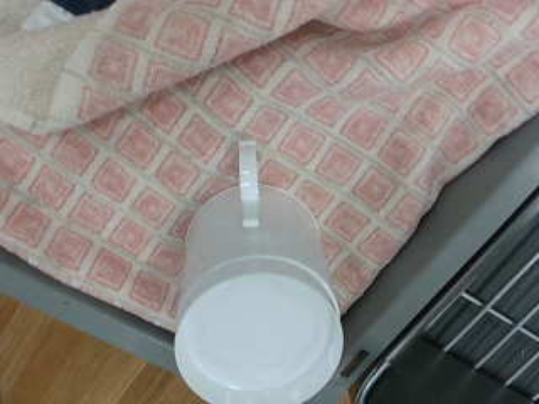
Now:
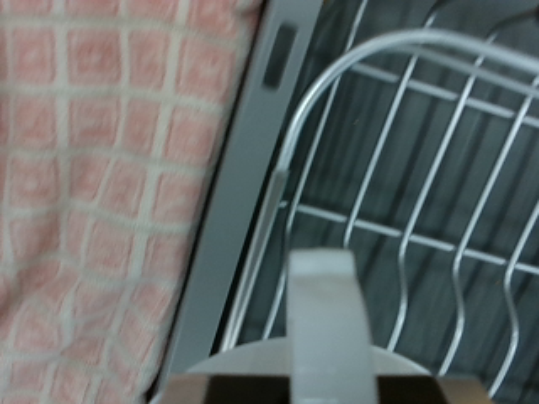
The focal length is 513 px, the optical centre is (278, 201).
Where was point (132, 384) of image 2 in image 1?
[495, 129]
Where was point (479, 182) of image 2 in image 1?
out of view
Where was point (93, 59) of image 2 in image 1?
out of view
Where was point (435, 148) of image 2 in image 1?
out of view
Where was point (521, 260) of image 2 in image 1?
out of view
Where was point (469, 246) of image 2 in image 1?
out of view
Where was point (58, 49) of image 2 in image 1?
out of view
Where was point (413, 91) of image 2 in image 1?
out of view
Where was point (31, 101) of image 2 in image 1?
out of view
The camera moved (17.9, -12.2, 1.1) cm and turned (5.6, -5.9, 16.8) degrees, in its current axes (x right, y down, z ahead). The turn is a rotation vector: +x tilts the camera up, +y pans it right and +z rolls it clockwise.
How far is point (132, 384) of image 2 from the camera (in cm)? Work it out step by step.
Match in image 1: (495, 129)
Lens distortion: small
Without the rotation = (495, 129) rotated by (-5.6, 5.9, -16.8) degrees = (531, 107)
Disparity in x = 531 - 132 = 399 px
Pixels from centre = 531 - 278 = 253 px
Depth = (focal length · move right - pixels from centre · move ahead) / disparity = (513 · 17.9 - 253 · 1.1) / 399 = (9182.7 - 278.3) / 399 = 8904.4 / 399 = 22.3 cm
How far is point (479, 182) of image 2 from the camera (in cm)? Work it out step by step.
Match in image 1: out of view, so can't triangulate
Depth by eye ≈ 28.6 cm
